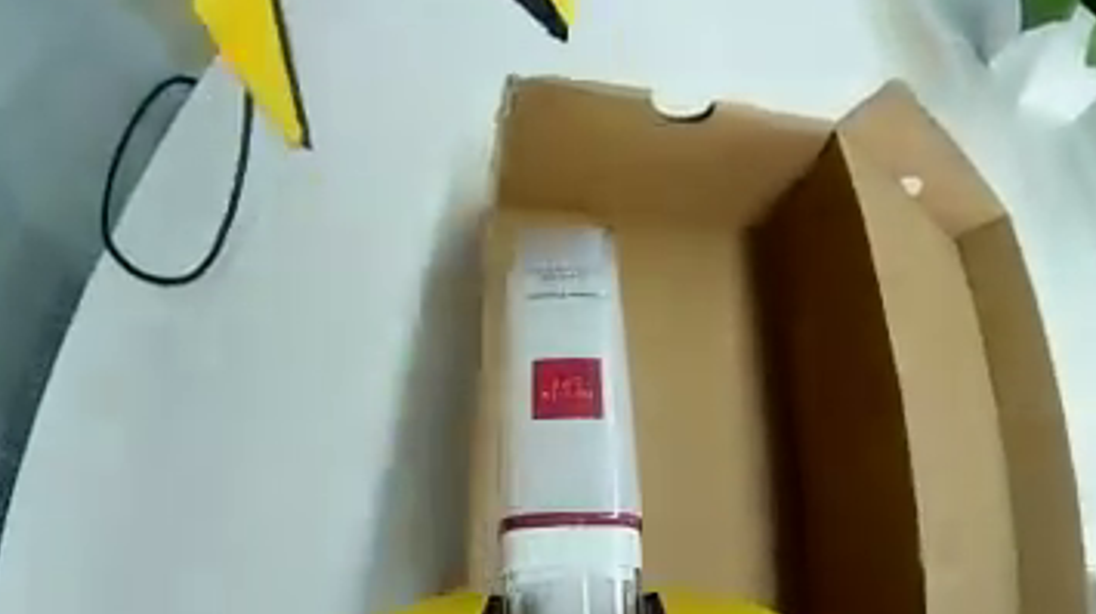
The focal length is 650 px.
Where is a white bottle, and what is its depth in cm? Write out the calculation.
Location: (572, 507)
Endpoints: (501, 472), (634, 472)
Span in pixels = 634 - 501 = 133 px
Real span ≈ 2.7 cm
Distance from the camera = focal length * real span / span in pixels = 650 * 2.7 / 133 = 13.2 cm
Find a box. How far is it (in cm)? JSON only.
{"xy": [853, 442], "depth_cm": 24.2}
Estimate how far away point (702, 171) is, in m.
0.302
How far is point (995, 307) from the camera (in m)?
0.323
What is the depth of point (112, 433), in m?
0.250
